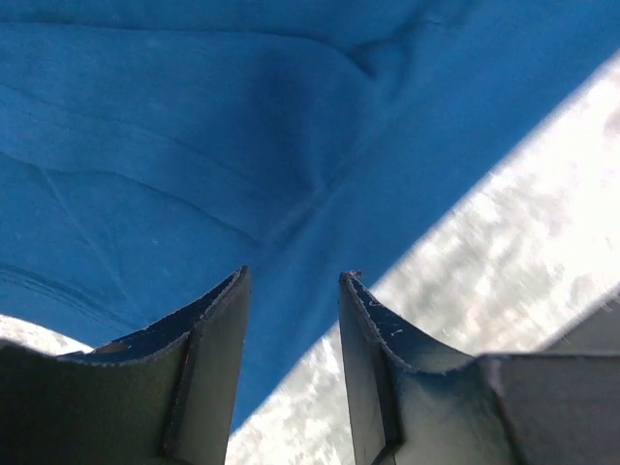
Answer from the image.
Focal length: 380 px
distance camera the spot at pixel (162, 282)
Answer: approximately 0.194 meters
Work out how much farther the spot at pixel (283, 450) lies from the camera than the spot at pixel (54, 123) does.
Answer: approximately 0.121 meters
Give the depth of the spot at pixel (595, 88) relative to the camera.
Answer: approximately 0.217 meters
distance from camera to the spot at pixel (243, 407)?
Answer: approximately 0.238 meters
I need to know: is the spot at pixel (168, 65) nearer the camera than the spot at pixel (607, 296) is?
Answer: yes
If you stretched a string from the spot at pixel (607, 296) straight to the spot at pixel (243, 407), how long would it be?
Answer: approximately 0.286 meters
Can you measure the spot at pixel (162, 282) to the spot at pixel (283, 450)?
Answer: approximately 0.167 meters
